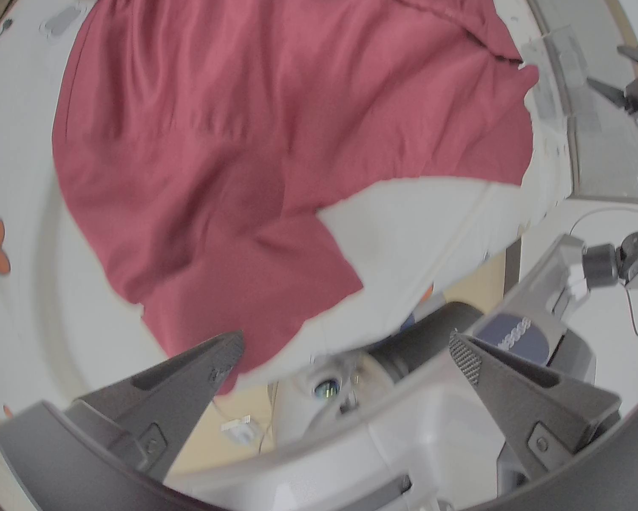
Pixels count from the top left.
Answer this for the image: the spot at pixel (379,154) closer to the camera than the spot at pixel (191,354)? Return JSON.
=> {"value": false}
Which one is farther, camera-wise: the spot at pixel (321,251) or the spot at pixel (494,164)? Return JSON.
=> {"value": "spot at pixel (494,164)"}
Where along the depth axis is the spot at pixel (391,148), counting from the camera? (Unit: centimetres) Return JSON.
=> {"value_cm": 15.9}
Compared with the spot at pixel (299,355), is the spot at pixel (238,245) farther from the camera? Return JSON.
=> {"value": false}
